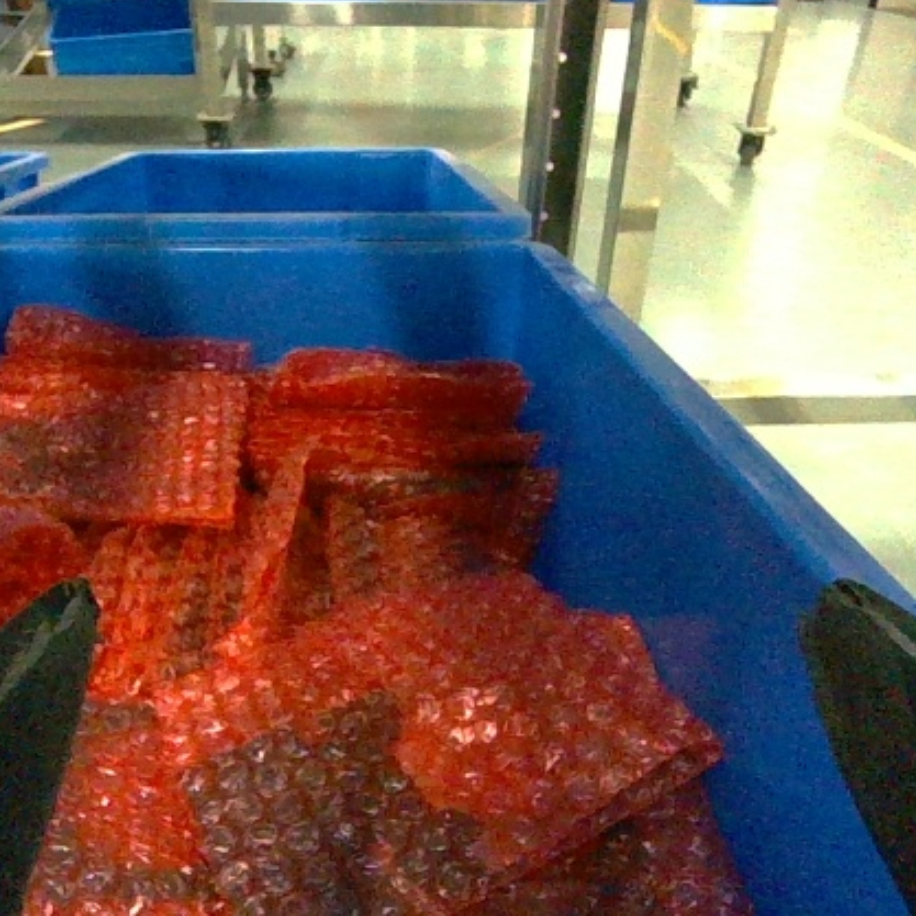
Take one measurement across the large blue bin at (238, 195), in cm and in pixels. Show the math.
Physical span ≈ 34.4 cm
Opposite edges: (23, 195), (504, 195)
Span in pixels = 504 - 23 = 481 px
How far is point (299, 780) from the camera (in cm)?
23.9
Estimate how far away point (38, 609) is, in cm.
9.1
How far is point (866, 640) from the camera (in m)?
0.090
